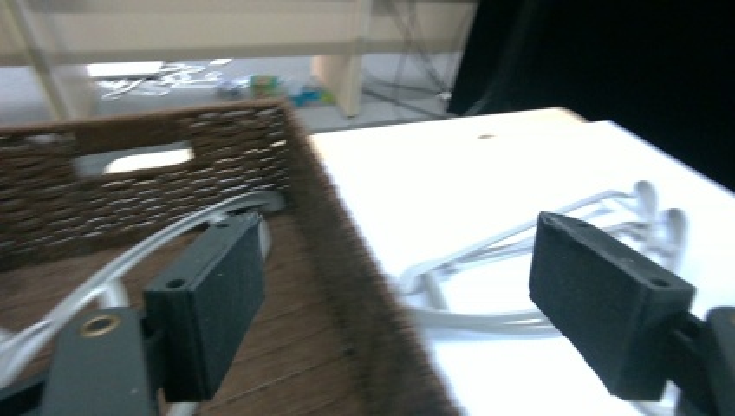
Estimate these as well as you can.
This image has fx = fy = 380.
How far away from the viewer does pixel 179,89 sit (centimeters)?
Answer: Estimated at 195.8 cm.
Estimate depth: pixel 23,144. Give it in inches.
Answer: Approximately 10.6 in.
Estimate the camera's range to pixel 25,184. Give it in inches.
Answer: Maybe 11.2 in.
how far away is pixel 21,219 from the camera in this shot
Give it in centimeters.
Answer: Around 29.8 cm.
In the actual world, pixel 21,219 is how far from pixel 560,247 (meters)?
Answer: approx 0.384 m
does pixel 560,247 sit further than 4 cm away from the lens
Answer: Yes.
